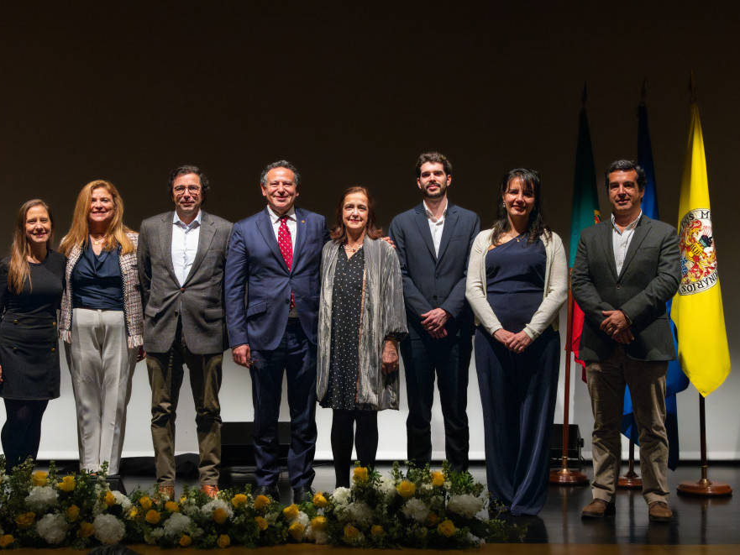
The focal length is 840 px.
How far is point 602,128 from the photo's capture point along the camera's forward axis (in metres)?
5.94

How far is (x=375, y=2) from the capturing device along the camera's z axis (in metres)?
5.96

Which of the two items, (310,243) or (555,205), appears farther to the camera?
(555,205)

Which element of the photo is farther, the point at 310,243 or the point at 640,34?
the point at 640,34

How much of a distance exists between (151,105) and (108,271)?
207 centimetres

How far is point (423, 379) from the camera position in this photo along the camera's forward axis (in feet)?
13.5

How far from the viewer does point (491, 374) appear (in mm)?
3954

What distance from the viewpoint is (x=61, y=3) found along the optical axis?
19.3 feet

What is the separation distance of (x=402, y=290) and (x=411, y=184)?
2.06m

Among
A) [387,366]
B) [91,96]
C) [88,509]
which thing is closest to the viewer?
[88,509]

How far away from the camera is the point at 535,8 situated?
5.96 m

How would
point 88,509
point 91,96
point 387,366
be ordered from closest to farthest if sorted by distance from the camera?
1. point 88,509
2. point 387,366
3. point 91,96

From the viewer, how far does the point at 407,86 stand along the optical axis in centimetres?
595

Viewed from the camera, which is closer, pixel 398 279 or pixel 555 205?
pixel 398 279

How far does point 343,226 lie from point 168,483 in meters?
1.50

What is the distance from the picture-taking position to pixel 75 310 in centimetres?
422

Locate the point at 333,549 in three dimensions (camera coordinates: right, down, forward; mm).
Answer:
(-142, 1042, 3228)

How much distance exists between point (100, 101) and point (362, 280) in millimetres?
2947

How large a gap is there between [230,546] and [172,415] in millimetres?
999

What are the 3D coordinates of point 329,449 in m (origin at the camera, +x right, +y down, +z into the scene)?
(-0.28, 1.19, 5.81)

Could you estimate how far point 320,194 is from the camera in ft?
19.4

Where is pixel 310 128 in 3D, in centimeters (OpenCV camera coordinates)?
(-42, -105, 594)

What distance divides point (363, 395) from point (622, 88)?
10.9 ft
